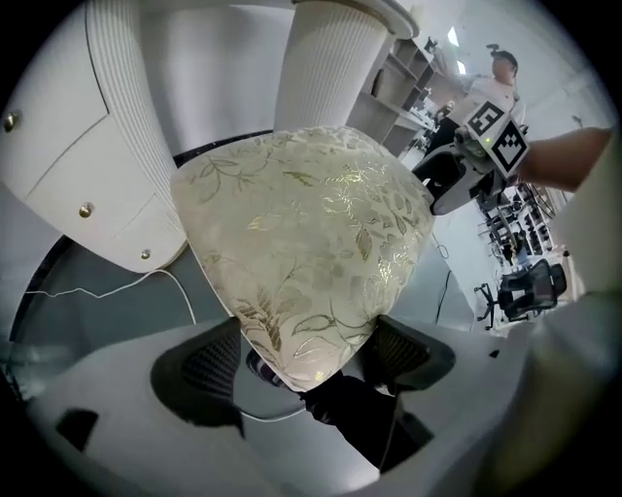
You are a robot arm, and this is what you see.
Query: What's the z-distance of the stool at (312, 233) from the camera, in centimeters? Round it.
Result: About 9 centimeters.
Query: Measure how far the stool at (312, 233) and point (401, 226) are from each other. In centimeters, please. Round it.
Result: Just about 8 centimeters.
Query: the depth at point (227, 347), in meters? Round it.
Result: 0.06 meters, roughly.
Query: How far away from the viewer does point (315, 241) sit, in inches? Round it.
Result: Its depth is about 4 inches.
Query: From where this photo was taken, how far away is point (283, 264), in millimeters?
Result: Roughly 80 millimeters from the viewpoint.
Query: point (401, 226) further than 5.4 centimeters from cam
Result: Yes.
